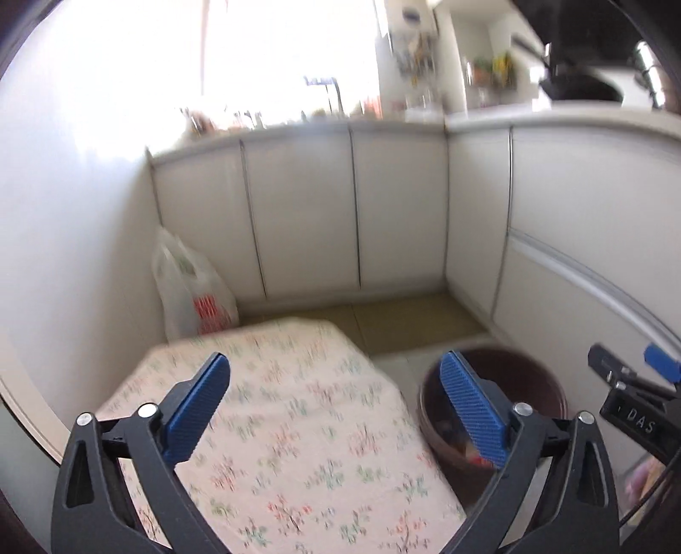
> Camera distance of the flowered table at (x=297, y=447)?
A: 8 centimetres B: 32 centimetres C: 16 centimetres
B
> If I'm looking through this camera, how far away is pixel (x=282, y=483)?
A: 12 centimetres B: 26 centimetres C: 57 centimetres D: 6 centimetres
B
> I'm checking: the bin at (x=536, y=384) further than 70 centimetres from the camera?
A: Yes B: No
B
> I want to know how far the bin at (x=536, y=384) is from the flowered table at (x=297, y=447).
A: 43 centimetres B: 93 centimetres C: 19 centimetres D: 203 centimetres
A
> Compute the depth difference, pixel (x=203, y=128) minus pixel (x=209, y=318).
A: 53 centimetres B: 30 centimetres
B
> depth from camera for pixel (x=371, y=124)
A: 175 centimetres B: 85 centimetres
B
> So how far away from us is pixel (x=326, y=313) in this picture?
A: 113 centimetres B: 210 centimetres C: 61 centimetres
A
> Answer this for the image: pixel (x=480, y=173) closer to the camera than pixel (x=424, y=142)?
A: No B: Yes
B
